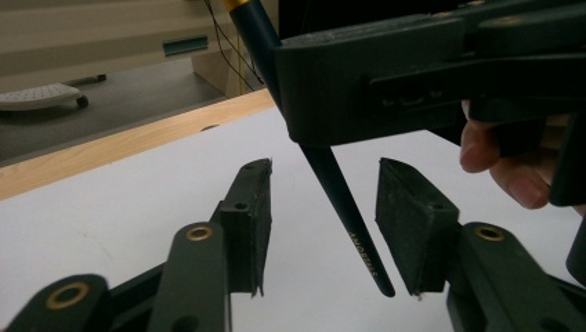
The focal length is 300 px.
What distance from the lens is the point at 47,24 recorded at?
3.371 feet

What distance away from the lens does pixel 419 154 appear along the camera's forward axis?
403 millimetres

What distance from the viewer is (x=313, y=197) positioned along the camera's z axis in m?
0.33

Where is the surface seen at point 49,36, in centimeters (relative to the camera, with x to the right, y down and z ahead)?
(-85.9, -45.6, 104.7)

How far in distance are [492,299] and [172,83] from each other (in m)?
2.06

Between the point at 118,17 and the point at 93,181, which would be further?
the point at 118,17

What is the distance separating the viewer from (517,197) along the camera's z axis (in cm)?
9.2

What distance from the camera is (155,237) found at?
0.28m

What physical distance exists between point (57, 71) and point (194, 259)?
4.610 feet

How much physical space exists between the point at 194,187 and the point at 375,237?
0.20 metres

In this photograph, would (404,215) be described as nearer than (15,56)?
Yes

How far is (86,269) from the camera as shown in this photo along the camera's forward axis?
252 millimetres

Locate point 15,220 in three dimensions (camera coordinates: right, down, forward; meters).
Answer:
(-0.266, 0.052, 0.286)

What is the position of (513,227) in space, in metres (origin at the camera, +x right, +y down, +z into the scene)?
(0.230, 0.064, 0.310)

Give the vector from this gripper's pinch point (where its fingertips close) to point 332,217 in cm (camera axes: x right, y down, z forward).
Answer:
(3.1, 4.6, 19.7)

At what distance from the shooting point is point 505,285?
0.06m

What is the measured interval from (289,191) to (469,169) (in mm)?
258

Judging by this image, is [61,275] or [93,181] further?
[93,181]

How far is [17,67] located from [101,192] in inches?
43.68

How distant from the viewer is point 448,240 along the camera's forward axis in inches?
3.35

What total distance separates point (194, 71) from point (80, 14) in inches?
37.86

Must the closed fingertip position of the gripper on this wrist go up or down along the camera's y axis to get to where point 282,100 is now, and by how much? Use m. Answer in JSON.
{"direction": "up", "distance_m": 0.021}

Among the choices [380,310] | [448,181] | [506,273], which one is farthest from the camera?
[448,181]

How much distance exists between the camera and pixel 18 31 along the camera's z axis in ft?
3.26

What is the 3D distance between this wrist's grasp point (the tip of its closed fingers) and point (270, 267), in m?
0.17

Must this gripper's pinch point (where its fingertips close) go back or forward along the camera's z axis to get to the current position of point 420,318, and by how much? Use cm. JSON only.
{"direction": "forward", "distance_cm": 12.0}

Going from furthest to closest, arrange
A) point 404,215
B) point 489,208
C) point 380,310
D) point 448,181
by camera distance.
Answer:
1. point 448,181
2. point 489,208
3. point 380,310
4. point 404,215
